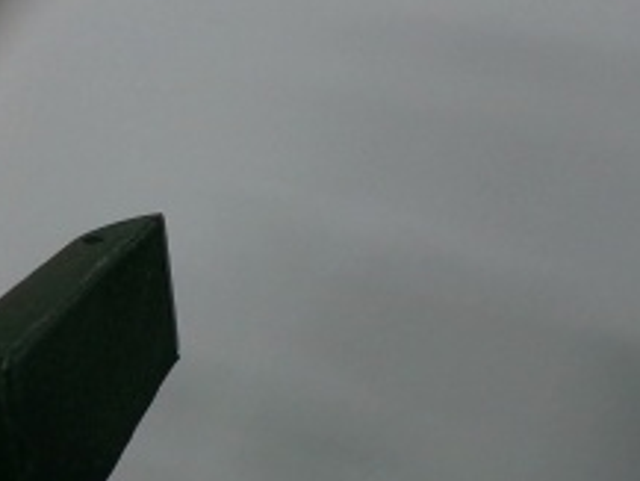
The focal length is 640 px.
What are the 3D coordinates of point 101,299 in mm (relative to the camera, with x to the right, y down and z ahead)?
(-25, 7, 77)

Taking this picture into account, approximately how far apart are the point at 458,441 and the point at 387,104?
0.077 m

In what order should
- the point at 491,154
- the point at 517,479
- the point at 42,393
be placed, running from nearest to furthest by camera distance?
the point at 42,393
the point at 517,479
the point at 491,154

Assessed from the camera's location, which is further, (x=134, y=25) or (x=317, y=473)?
(x=134, y=25)

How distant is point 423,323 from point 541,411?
1.08 inches

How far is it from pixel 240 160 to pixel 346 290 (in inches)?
1.61

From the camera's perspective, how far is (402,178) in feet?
0.461

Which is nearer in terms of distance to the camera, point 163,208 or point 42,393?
point 42,393

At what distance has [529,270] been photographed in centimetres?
12.7

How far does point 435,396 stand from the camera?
0.120 m

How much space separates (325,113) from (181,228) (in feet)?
0.138

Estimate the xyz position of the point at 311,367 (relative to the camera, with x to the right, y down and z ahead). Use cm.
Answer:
(-0.1, 2.4, 12.6)

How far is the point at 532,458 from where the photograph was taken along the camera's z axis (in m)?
0.112

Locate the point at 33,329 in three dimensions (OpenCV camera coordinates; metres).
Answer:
(-0.028, 0.009, 0.067)

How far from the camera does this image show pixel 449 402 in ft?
0.390

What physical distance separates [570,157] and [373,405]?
0.068 meters

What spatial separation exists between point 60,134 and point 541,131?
114 millimetres

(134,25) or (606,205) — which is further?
(134,25)

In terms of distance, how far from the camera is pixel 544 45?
15.0cm

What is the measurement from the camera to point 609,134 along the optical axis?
0.449ft

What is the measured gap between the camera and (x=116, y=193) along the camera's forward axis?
0.494ft

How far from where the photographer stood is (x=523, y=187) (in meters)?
0.135

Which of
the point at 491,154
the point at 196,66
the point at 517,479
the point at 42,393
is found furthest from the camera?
the point at 196,66
